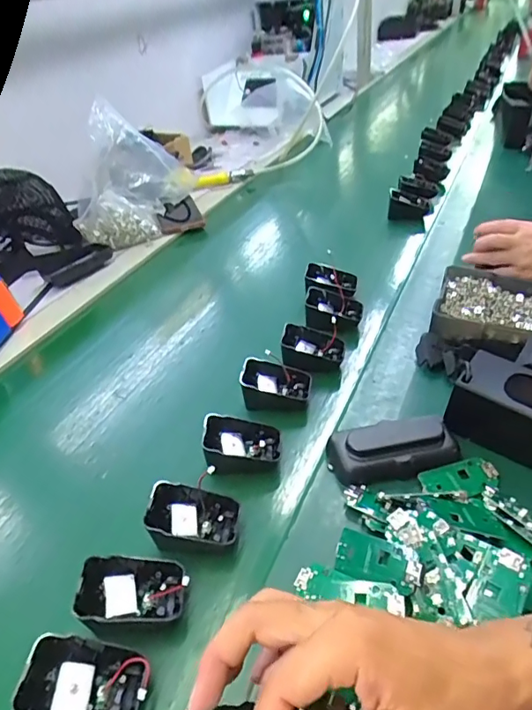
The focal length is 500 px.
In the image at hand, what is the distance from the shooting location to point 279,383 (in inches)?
20.25

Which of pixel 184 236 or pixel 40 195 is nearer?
pixel 40 195

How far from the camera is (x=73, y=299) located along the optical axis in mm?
756

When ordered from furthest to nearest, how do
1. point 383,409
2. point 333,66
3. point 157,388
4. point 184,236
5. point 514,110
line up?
1. point 333,66
2. point 514,110
3. point 184,236
4. point 157,388
5. point 383,409

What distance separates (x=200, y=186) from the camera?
1.064 m

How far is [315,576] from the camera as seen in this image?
1.131 feet

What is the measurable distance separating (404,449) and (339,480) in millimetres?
59

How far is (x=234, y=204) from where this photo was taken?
101.7 centimetres

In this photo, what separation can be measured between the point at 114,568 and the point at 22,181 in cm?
65.9

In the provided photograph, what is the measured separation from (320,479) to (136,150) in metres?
0.607

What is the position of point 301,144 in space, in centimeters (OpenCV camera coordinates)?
(8.5, -49.9, 119.5)

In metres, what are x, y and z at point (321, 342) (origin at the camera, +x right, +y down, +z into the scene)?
(0.062, -0.014, 0.563)

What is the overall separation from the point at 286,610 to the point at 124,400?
34.1 centimetres

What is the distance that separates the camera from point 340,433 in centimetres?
43.7

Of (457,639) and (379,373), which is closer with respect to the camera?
(457,639)

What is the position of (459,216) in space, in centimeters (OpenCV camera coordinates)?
(32.5, -23.3, 84.5)

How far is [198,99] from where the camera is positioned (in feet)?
4.476

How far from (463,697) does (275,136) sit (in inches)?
49.45

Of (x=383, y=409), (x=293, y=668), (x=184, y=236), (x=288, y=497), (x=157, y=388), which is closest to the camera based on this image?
(x=293, y=668)

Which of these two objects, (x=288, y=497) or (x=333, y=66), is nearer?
(x=288, y=497)

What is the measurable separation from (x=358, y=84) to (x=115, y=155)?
1.247m

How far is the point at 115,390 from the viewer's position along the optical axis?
557 millimetres

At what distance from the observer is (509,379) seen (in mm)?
430
